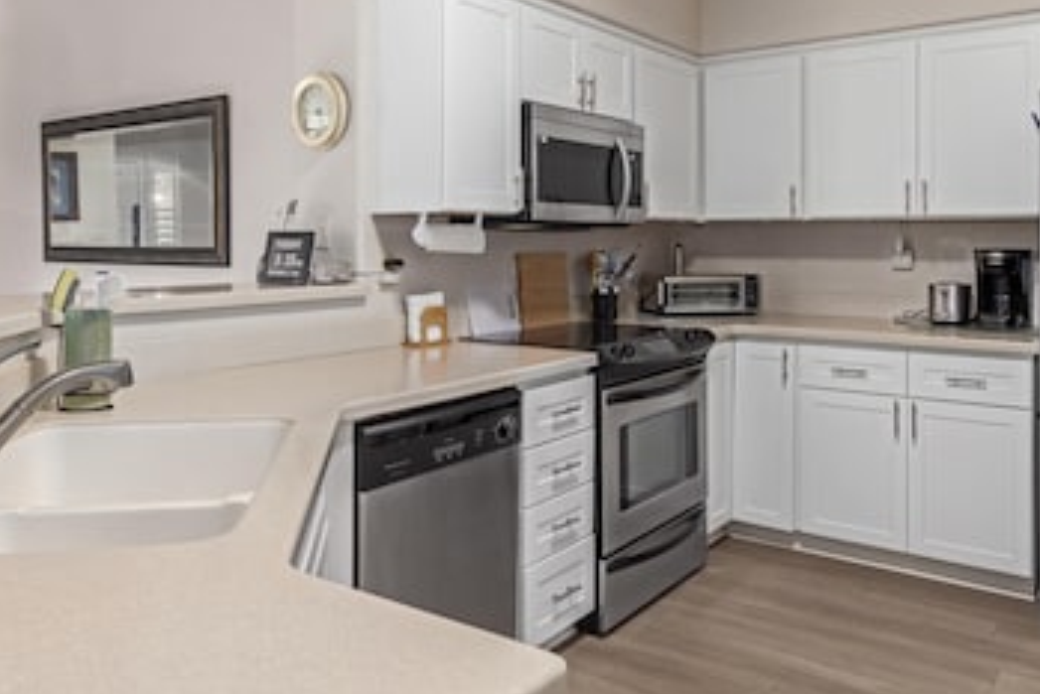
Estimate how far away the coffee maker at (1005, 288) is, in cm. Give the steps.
Edge pixels: (1001, 248), (1002, 328)
Physical size ≈ 33.0 cm
Size in the image = sqrt((1002 - 1001)^2 + (328 - 248)^2) = 80 px
Focal length ≈ 920 px
Depth = focal length * physical size / size in the image = 920 * 33.0 / 80 = 379.5 cm
